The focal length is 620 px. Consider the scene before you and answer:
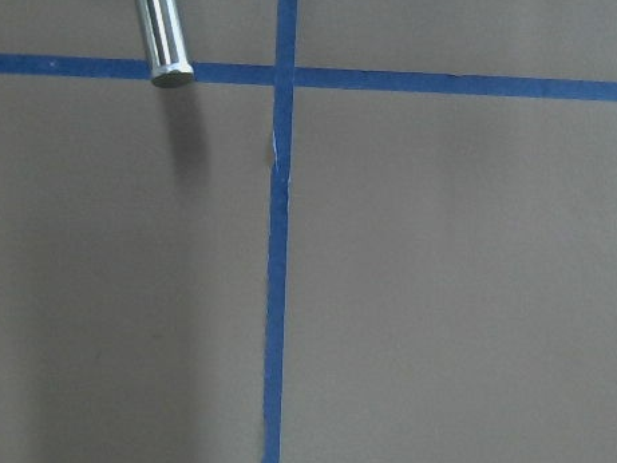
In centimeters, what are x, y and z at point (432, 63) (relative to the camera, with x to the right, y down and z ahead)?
(6.5, -8.8, 32.8)

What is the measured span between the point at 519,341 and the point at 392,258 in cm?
8.3

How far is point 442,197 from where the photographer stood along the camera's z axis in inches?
12.95

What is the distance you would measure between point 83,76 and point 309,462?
0.236 meters

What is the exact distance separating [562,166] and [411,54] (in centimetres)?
10.1

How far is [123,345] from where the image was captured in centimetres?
33.0

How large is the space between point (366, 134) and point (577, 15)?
128mm

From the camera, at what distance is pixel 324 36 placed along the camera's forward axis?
327 mm

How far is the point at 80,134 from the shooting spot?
328 millimetres

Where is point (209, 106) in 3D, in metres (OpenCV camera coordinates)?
(-0.051, -0.065, 0.328)

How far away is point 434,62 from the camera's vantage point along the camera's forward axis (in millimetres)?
328

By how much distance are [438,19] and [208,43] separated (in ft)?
0.395

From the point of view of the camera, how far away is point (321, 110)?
32.8 cm

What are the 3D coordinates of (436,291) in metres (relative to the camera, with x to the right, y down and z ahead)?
(0.069, 0.032, 0.330)

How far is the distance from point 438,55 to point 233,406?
0.216 meters

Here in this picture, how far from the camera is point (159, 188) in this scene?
0.328 m

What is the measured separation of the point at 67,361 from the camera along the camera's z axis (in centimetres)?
33.0

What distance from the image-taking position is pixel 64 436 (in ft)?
1.084
